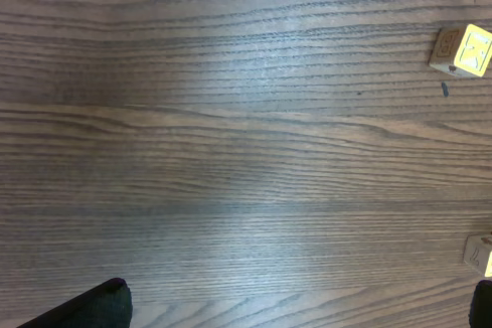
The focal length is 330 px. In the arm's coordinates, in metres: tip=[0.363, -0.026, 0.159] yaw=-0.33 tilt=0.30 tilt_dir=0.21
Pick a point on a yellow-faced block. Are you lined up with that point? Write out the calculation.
Yellow-faced block: pixel (466, 44)
Going straight down, the gripper lands at: (239, 162)
Error right in the image ≈ 0.163 m
Error up in the image ≈ 0.086 m
Image right, in the arm's axes = (cos(yaw), sin(yaw)) = (cos(-0.33), sin(-0.33)) = (0.946, -0.324)
Image up, in the arm's axes = (-sin(yaw), cos(yaw)) = (0.324, 0.946)
Move = error right × image right + error up × image up = 0.163 × (0.946, -0.324) + 0.086 × (0.324, 0.946) = (0.182, 0.029) m
Goal = tip + move = (0.363, -0.026) + (0.182, 0.029) = (0.545, 0.003) m
Distance to move = √(0.182² + 0.029²) = 0.184 m
Lined up (within 0.02 m)? 0.184 ≥ 0.02, so no
